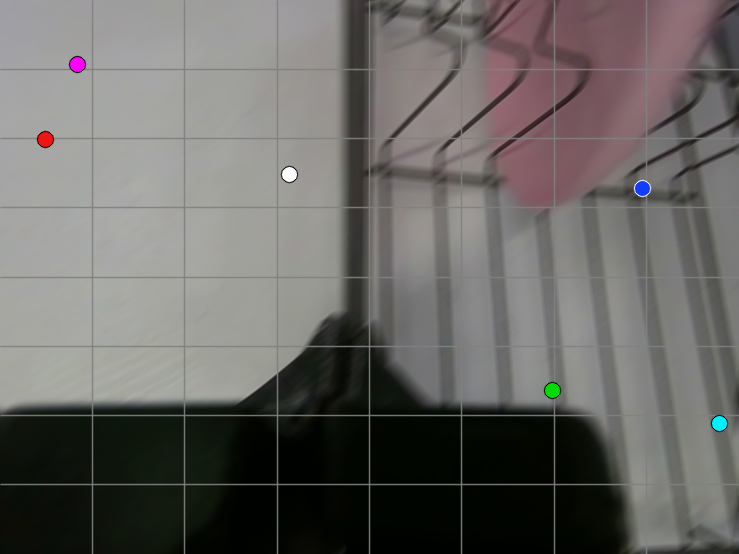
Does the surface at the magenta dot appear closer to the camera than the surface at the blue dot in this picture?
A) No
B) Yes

B

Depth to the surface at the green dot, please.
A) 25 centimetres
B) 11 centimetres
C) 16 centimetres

A

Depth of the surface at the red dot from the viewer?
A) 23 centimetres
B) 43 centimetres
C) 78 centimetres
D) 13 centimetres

A

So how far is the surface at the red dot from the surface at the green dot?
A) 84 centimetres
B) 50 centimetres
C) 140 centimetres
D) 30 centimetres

D

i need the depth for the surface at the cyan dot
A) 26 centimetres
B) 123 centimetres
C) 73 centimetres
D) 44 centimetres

A

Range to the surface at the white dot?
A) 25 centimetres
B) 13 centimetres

A

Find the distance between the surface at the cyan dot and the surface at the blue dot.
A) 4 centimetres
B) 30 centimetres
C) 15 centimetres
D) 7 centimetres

C

